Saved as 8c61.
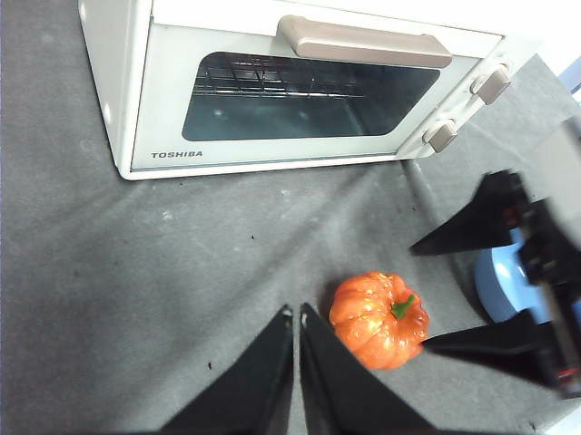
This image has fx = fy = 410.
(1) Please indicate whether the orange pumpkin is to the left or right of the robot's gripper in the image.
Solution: Right
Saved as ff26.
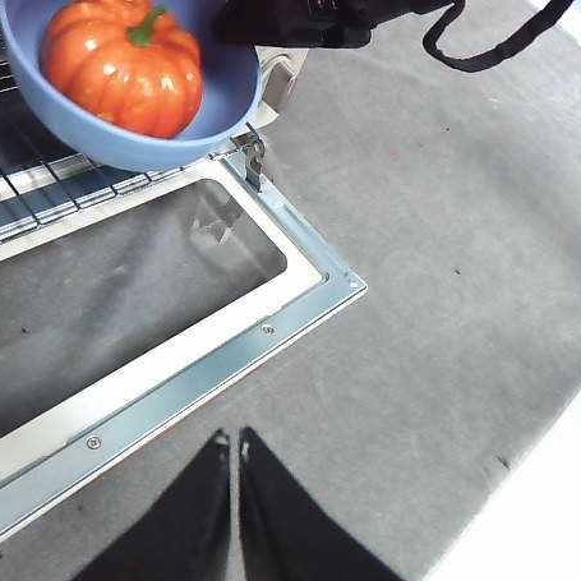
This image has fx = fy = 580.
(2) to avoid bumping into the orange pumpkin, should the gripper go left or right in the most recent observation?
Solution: Right
